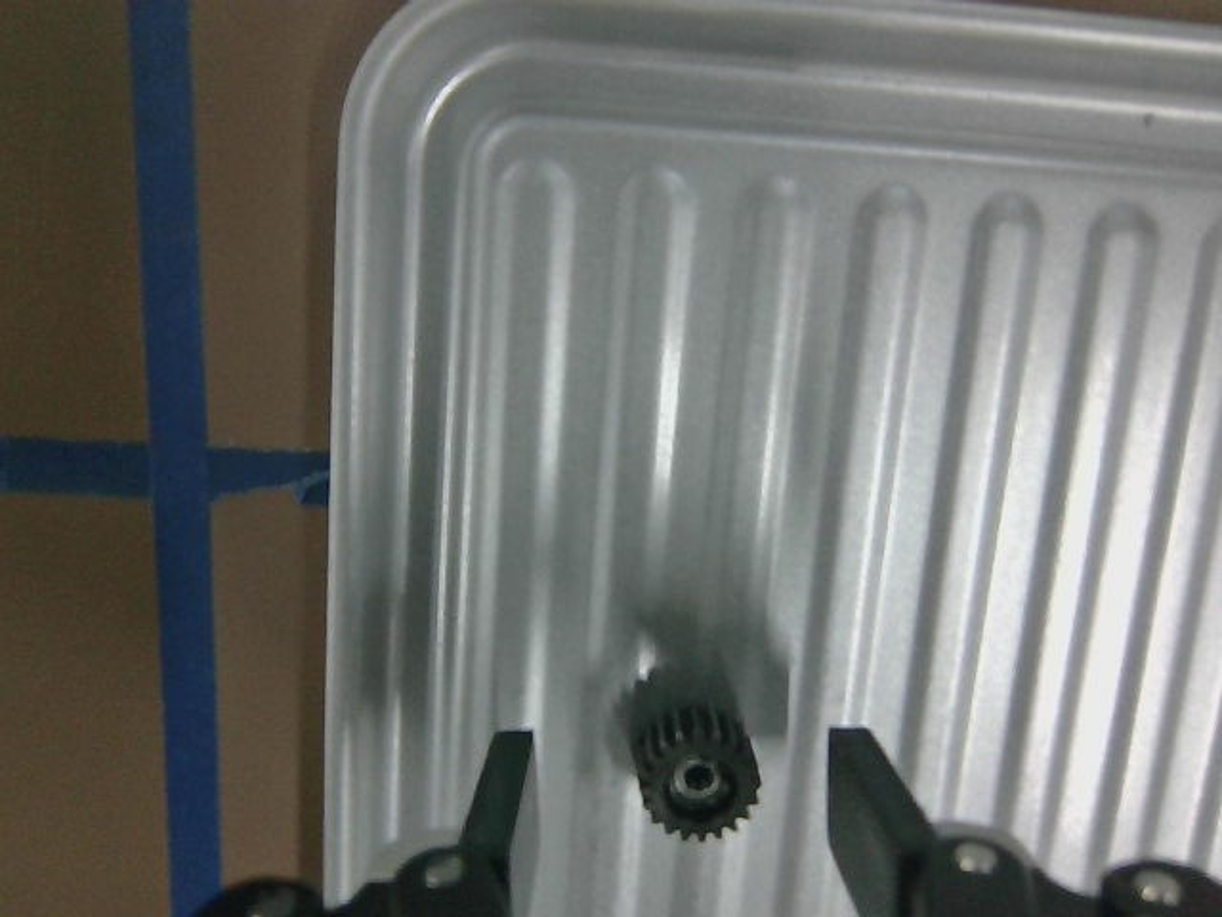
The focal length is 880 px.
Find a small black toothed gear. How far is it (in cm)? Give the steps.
Position in the image: (694, 755)
Endpoints: (682, 703), (711, 834)
Size in pixels = √((711 − 682)² + (834 − 703)²) = 134 px
Physical size ≈ 2.3 cm
Distance from the camera = focal length × physical size / size in pixels = 880 × 2.3 / 134 = 15.1 cm
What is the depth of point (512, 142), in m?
0.147
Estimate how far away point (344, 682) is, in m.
0.161
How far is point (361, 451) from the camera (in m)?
0.153
